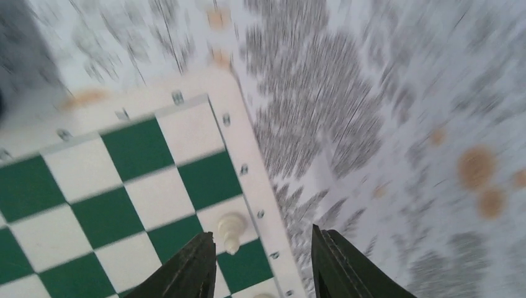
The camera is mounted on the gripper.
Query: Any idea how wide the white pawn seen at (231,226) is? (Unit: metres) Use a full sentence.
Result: The real-world width of the white pawn seen at (231,226) is close to 0.017m.
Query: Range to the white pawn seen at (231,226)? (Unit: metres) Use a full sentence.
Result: The white pawn seen at (231,226) has a depth from the camera of 0.199m.
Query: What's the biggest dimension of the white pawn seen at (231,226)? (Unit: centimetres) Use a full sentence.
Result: Based on the photo, the length of the white pawn seen at (231,226) is estimated at 2.7cm.
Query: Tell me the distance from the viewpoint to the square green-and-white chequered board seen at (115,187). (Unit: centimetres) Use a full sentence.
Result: The depth of the square green-and-white chequered board seen at (115,187) is 17.9cm.
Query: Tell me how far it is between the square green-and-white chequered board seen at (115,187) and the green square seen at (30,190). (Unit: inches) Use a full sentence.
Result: The distance from the square green-and-white chequered board seen at (115,187) to the green square seen at (30,190) is 2.0in.
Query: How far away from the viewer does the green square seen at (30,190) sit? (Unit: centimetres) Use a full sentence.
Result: The green square seen at (30,190) is at a depth of 17.0cm.
